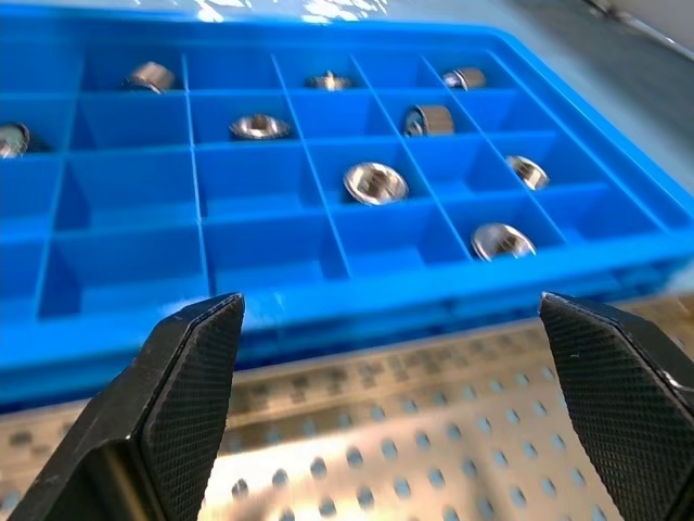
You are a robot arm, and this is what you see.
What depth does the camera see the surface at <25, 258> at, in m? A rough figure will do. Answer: About 0.16 m from the camera.
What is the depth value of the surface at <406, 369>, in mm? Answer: Close to 181 mm.
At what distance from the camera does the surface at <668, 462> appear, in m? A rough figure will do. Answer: The depth is 0.06 m.
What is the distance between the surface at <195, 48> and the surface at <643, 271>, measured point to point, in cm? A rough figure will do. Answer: About 28 cm apart.
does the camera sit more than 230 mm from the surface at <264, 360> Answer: No
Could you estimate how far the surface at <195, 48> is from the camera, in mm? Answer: About 262 mm from the camera.
